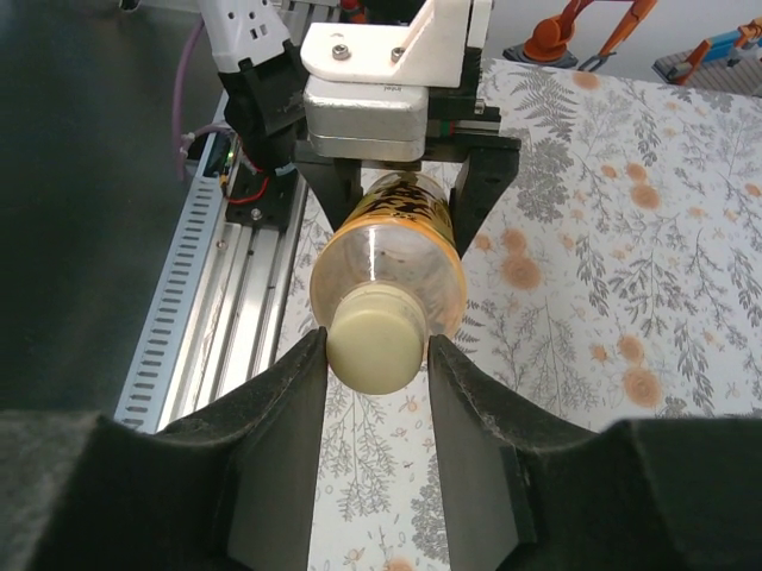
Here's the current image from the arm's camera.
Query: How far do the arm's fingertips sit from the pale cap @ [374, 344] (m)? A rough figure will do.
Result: 0.01 m from the fingertips.
